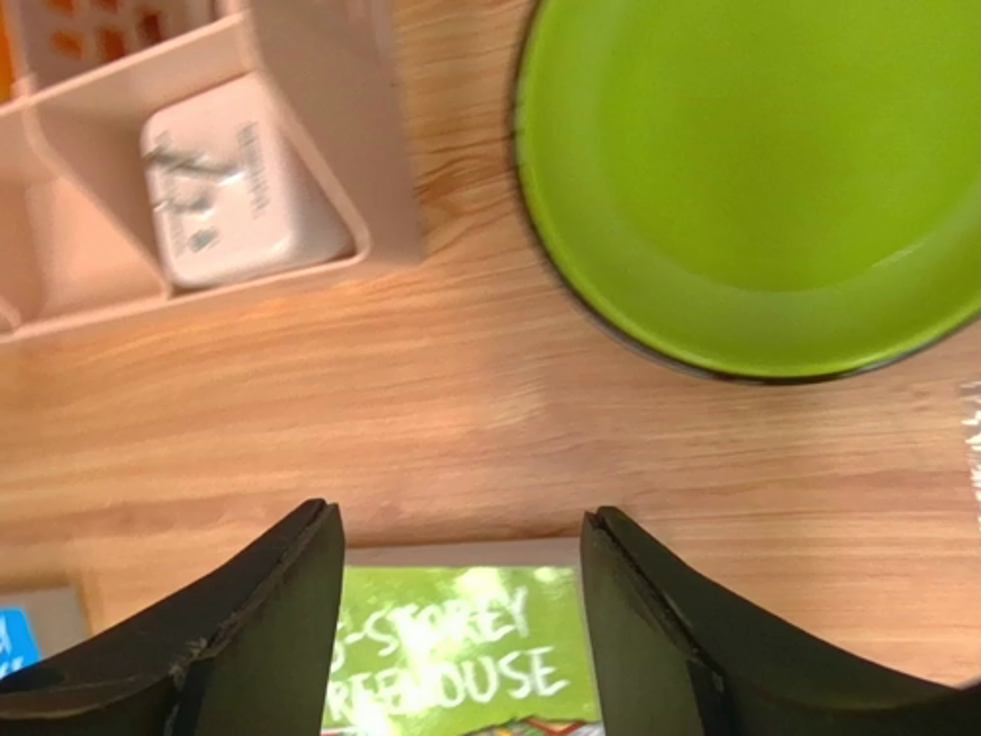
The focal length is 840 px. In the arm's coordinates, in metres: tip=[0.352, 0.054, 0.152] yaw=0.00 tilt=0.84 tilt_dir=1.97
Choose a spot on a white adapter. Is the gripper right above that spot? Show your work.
White adapter: at (248, 219)
Going straight down, the gripper lands at: (631, 424)
Error right in the picture ≈ -0.104 m
Error up in the picture ≈ 0.065 m
Picture right, in the arm's axes = (cos(yaw), sin(yaw)) = (cos(0.00), sin(0.00)) = (1.000, 0.000)
Picture up, in the arm's axes = (-sin(yaw), cos(yaw)) = (0.000, 1.000)
Move = error right · picture right + error up · picture up = -0.104 · (1.000, 0.000) + 0.065 · (0.000, 1.000) = (-0.104, 0.065) m
Target = tip + move = (0.352, 0.054) + (-0.104, 0.065) = (0.248, 0.119) m
Length of the move = √((-0.104)² + 0.065²) = 0.123 m
Lined up (within 0.02 m)? 0.123 ≥ 0.02, so no
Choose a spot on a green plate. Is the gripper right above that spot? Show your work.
Green plate: at (816, 127)
Going straight down, the gripper lands at: (631, 424)
Error right in the picture ≈ 0.054 m
Error up in the picture ≈ 0.089 m
Picture right, in the arm's axes = (cos(yaw), sin(yaw)) = (cos(0.00), sin(0.00)) = (1.000, 0.000)
Picture up, in the arm's axes = (-sin(yaw), cos(yaw)) = (0.000, 1.000)
Move = error right · picture right + error up · picture up = 0.054 · (1.000, 0.000) + 0.089 · (0.000, 1.000) = (0.054, 0.089) m
Target = tip + move = (0.352, 0.054) + (0.054, 0.089) = (0.406, 0.143) m
Length of the move = √(0.054² + 0.089²) = 0.104 m
Lined up (within 0.02 m)? 0.104 ≥ 0.02, so no
